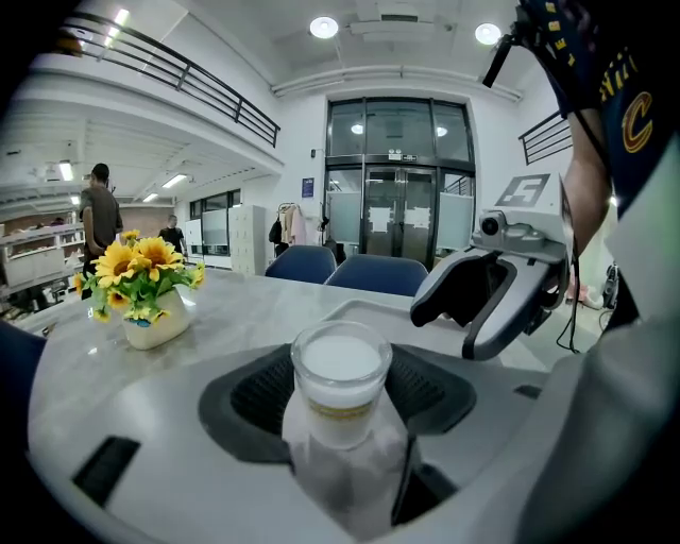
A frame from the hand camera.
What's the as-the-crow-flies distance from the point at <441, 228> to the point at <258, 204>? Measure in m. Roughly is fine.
That's roughly 4.6 m.
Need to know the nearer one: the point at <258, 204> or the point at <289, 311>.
The point at <289, 311>, I think.
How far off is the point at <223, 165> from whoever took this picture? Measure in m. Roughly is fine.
Approximately 2.9 m.
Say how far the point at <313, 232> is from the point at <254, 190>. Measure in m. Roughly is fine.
I get 2.2 m.
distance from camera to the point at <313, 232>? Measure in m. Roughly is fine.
It's about 3.5 m away.
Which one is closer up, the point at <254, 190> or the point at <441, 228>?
The point at <441, 228> is closest.
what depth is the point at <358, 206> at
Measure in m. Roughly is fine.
That's 3.6 m.
